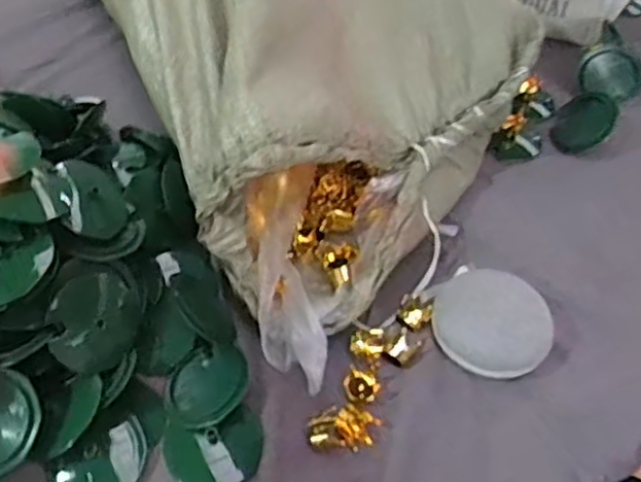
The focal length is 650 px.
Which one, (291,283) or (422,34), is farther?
(422,34)

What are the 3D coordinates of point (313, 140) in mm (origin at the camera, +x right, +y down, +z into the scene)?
(-8, -87, 560)

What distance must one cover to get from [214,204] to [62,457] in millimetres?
230

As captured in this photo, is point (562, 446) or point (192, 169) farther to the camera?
point (192, 169)

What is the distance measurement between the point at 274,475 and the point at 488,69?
0.447 metres

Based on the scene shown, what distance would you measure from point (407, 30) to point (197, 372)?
413 millimetres

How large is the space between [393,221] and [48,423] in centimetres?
33.7

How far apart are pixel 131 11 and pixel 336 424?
0.462m

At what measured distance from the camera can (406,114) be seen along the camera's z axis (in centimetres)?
67.1

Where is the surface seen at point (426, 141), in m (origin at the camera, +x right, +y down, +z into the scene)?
(0.103, -0.101, 0.663)

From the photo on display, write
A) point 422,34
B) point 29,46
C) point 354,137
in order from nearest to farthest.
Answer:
point 354,137
point 422,34
point 29,46

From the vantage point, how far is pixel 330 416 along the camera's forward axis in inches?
20.67

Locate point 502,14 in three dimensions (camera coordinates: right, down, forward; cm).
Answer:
(19.0, -24.0, 69.8)

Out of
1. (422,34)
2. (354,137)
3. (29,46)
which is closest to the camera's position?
(354,137)

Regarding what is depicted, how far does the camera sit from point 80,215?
1.906ft

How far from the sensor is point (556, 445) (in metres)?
0.542

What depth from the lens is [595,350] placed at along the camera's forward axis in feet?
1.992

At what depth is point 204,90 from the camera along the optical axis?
61.9 centimetres

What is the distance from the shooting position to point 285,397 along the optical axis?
53.7 centimetres

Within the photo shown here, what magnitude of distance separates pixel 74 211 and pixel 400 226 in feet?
0.981

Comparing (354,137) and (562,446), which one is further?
(354,137)

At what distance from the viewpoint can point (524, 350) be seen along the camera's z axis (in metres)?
0.550

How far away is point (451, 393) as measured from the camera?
1.828ft
